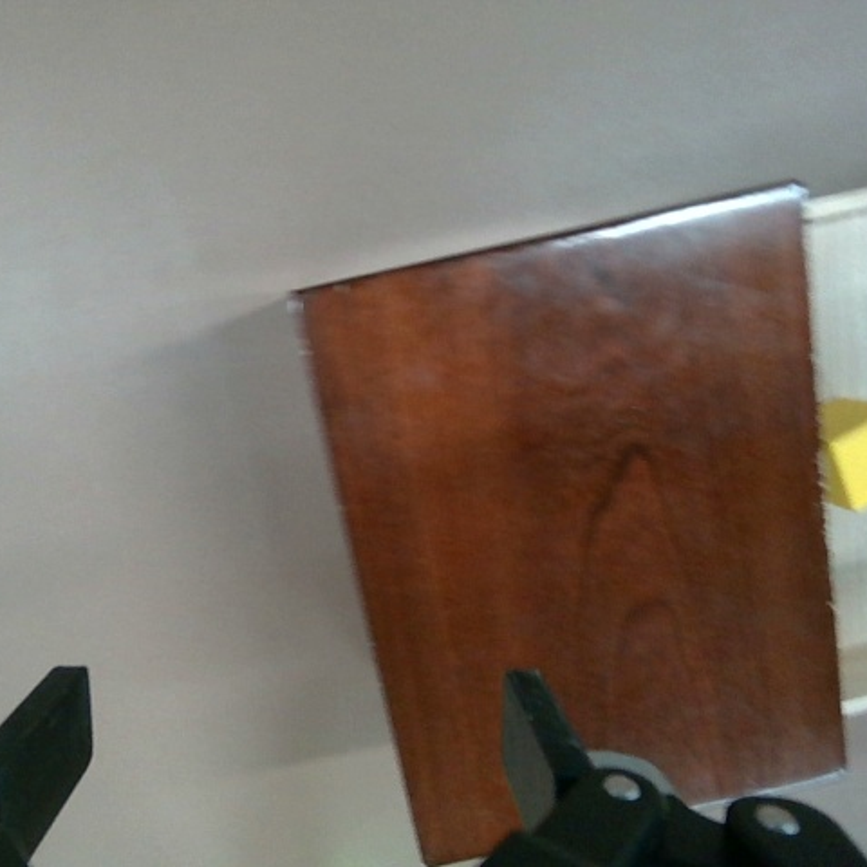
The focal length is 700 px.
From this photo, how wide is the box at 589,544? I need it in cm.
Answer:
25.3 cm
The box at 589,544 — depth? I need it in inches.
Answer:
14.8 in
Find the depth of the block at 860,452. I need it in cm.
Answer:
43.1 cm
